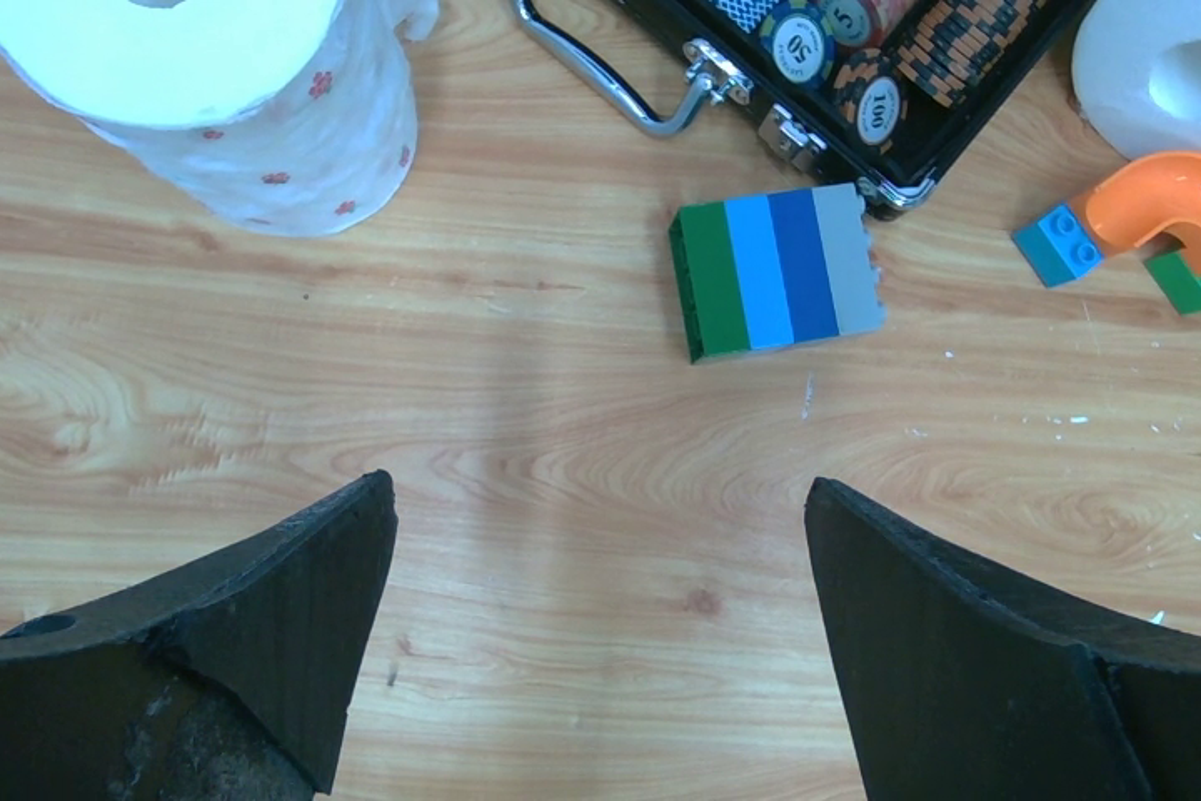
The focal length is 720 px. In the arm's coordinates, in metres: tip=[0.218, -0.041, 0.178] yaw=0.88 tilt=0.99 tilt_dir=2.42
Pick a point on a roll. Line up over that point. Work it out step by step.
Roll: at (1190, 70)
Where the gripper would land: (583, 482)
Offset right in the picture ≈ 0.251 m
Offset up in the picture ≈ 0.175 m
Picture right, in the arm's axes = (cos(yaw), sin(yaw)) = (cos(0.88), sin(0.88)) = (0.637, 0.771)
Picture up, in the arm's axes = (-sin(yaw), cos(yaw)) = (-0.771, 0.637)
Move = offset right * picture right + offset up * picture up = 0.251 * (0.637, 0.771) + 0.175 * (-0.771, 0.637) = (0.025, 0.305) m
New position = tip + move = (0.218, -0.041) + (0.025, 0.305) = (0.243, 0.264) m
Length of the move = sqrt(0.025^2 + 0.305^2) = 0.306 m
Already lined up (within 0.02 m)? 0.306 >= 0.02, so no
